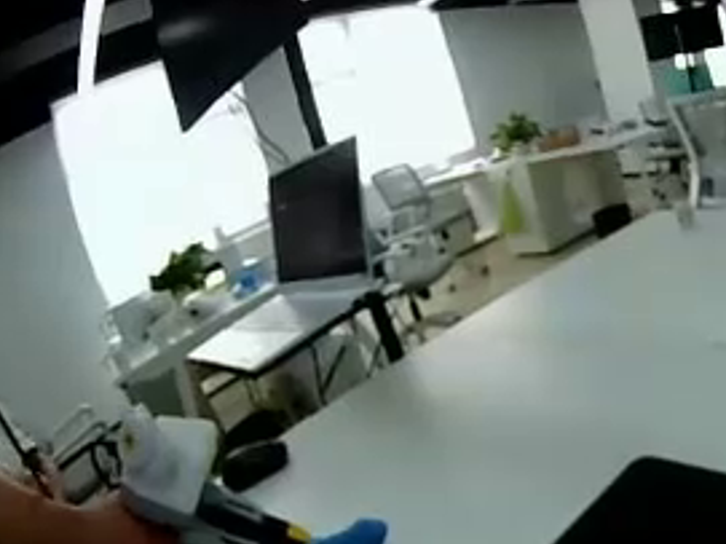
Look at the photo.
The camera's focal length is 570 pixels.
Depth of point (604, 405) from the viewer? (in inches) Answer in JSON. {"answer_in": 20.1}
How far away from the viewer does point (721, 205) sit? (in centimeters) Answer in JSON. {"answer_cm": 193.9}
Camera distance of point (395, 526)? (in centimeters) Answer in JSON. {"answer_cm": 47.1}
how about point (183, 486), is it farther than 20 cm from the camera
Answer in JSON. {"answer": true}
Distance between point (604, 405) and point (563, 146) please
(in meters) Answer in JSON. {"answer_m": 3.896}
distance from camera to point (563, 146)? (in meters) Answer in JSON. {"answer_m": 4.035}
